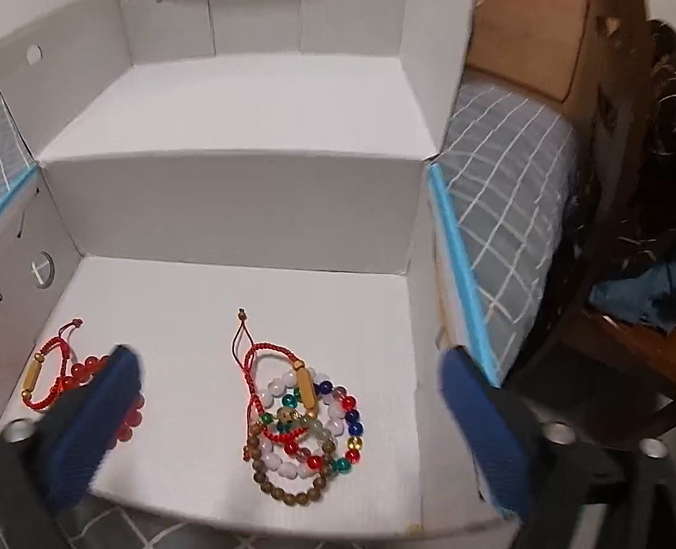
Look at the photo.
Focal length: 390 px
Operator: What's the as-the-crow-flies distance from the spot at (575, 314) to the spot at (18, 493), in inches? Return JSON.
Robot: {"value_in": 24.2}
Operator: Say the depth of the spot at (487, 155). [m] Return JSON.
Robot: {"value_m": 0.472}
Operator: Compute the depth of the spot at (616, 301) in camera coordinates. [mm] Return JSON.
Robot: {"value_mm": 449}
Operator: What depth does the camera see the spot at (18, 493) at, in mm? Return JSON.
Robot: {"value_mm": 42}
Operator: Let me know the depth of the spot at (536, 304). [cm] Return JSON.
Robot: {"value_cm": 38.1}
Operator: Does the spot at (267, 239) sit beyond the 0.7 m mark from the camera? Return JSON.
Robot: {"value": false}
